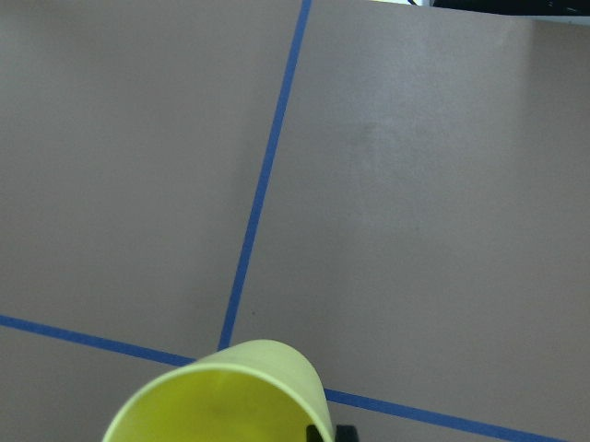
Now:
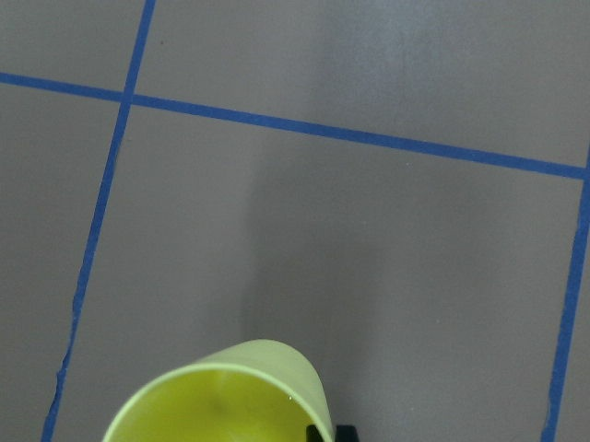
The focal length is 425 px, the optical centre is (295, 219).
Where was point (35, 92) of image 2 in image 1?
[133, 365]
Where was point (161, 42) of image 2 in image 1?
[262, 319]
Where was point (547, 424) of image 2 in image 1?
out of view
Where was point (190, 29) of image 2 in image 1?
[290, 306]
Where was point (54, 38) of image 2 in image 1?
[153, 308]
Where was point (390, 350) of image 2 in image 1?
out of view
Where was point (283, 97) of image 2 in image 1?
[386, 382]
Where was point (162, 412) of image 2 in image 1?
moved
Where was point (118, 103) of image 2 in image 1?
hidden
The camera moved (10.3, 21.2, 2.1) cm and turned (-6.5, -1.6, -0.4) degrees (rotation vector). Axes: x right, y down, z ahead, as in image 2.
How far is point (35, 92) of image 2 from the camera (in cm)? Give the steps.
Same point in image 1: (133, 365)
Lens distortion: small
Corrected for the turn = (133, 365) rotated by (6.5, 1.6, 0.4) degrees = (150, 311)
Shift in y = 311 - 92 = 219 px
Pixels from centre = 311 - 219 = 92 px
Depth = (focal length · move down - pixels from centre · move ahead) / shift = (425 · 21.2 - 92 · 2.1) / 219 = (9010 - 193.2) / 219 = 8816.8 / 219 = 40.3 cm
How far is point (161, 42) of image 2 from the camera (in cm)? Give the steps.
Same point in image 1: (262, 319)
Lens distortion: small
Corrected for the turn = (262, 319) rotated by (6.5, 1.6, 0.4) degrees = (274, 269)
Shift in y = 269 - 42 = 227 px
Pixels from centre = 269 - 219 = 50 px
Depth = (focal length · move down - pixels from centre · move ahead) / shift = (425 · 21.2 - 50 · 2.1) / 227 = (9010 - 105) / 227 = 8905 / 227 = 39.2 cm
